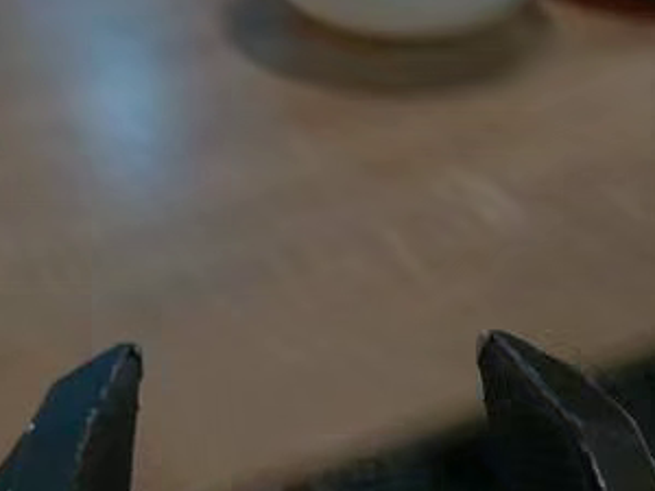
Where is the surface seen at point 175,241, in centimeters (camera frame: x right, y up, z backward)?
(-4.9, 0.1, -28.6)

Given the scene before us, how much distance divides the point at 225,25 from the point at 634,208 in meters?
0.204

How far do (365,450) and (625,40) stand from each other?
24.7cm

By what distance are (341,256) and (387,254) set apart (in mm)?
14

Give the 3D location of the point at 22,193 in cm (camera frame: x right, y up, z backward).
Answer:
(-10.7, 1.9, -30.8)

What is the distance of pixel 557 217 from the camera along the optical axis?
297 mm

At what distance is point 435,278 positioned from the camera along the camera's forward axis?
0.896 feet

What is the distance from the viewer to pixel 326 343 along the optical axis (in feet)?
0.820

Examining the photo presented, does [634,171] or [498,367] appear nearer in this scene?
[498,367]

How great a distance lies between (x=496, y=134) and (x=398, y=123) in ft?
0.118

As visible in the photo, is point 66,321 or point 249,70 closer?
point 66,321

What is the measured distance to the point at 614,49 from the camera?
38.9 cm

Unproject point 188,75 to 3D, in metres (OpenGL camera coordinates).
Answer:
(-0.058, 0.072, -0.376)

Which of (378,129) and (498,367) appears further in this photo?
(378,129)

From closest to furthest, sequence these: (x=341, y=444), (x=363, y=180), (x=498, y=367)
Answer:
(x=498, y=367)
(x=341, y=444)
(x=363, y=180)

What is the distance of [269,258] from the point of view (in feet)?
0.918

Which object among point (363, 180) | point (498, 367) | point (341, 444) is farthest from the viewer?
point (363, 180)

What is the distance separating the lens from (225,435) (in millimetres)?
225

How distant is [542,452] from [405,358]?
0.162 meters

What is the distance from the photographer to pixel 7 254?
0.921ft

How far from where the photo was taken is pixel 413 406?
0.234 metres

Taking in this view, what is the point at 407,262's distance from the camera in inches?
10.96

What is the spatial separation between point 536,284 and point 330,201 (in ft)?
0.240
